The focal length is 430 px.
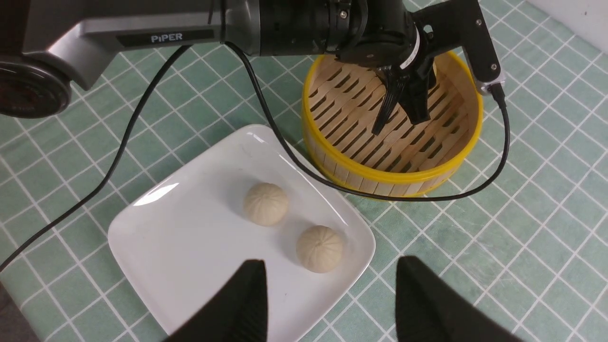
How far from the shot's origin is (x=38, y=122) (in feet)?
1.86

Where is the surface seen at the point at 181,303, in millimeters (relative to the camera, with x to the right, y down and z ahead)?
(-144, 137, 476)

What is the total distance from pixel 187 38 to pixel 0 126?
0.41m

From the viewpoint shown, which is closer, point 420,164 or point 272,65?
point 420,164

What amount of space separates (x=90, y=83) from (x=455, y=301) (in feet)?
1.00

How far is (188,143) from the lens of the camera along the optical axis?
567mm

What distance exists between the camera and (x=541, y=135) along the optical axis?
599 mm

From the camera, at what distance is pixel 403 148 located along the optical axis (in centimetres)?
54.7

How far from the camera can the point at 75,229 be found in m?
0.51

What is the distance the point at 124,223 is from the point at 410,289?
0.47 m

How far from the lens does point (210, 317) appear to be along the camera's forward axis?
0.09 metres

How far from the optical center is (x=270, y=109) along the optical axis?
1.959 ft

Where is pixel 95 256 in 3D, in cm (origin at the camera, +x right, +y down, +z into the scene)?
(-24.9, 8.9, 49.6)

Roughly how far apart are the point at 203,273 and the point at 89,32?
0.954 ft

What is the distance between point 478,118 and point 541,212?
146mm

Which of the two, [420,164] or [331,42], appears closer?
[331,42]

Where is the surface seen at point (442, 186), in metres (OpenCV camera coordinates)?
(0.168, 0.010, 0.558)

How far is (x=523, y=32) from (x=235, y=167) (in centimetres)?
49.9

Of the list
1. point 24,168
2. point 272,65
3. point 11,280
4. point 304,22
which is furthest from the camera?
point 272,65

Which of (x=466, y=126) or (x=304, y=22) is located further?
(x=466, y=126)

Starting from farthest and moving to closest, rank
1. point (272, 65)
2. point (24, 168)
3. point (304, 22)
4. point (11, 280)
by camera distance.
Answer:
point (272, 65), point (24, 168), point (11, 280), point (304, 22)

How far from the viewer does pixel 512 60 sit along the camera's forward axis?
0.66 m

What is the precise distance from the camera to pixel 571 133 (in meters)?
0.60
